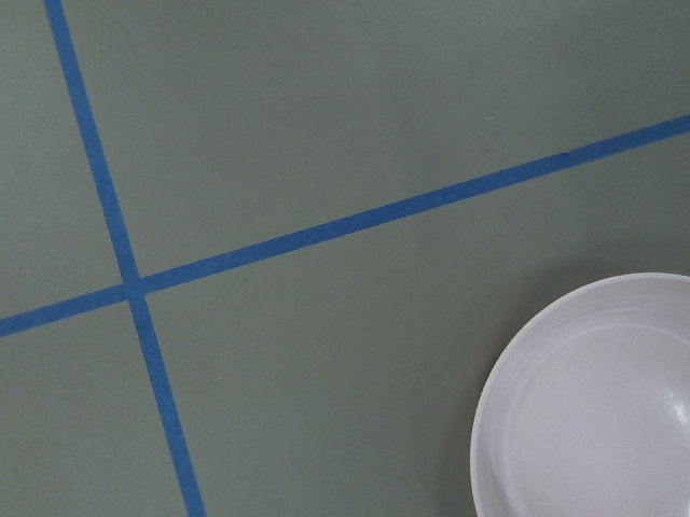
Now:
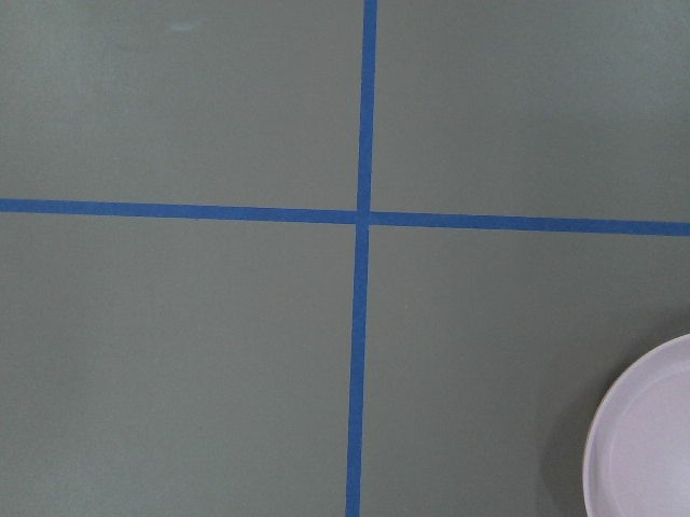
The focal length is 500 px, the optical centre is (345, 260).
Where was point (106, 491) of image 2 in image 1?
out of view
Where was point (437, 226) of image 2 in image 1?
[227, 270]
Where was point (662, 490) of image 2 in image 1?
[579, 493]
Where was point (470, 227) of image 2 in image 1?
[267, 259]
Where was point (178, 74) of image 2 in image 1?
out of view
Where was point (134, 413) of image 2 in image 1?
out of view
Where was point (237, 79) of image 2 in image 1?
out of view
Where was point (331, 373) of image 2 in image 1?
[154, 488]
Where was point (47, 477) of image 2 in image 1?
out of view
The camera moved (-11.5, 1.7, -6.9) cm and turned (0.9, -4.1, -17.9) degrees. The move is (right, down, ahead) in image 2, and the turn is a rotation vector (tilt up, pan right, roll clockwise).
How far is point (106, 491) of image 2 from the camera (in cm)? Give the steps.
Match in image 1: out of view, so can't triangulate
Depth ~ 36.2 cm
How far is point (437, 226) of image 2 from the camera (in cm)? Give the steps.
Match in image 1: (227, 270)
Lens distortion: small
Corrected for the turn = (227, 270) rotated by (-0.9, 4.1, 17.9) degrees = (265, 247)
Shift in x = 265 - 437 = -172 px
Pixels from centre = 265 - 345 = -80 px
Depth = (focal length * move right - pixels from centre * move ahead) / shift = (500 * (-11.5) - (-80) * (-6.9)) / (-172) = (-5750 - 552) / (-172) = -6302 / (-172) = 36.6 cm
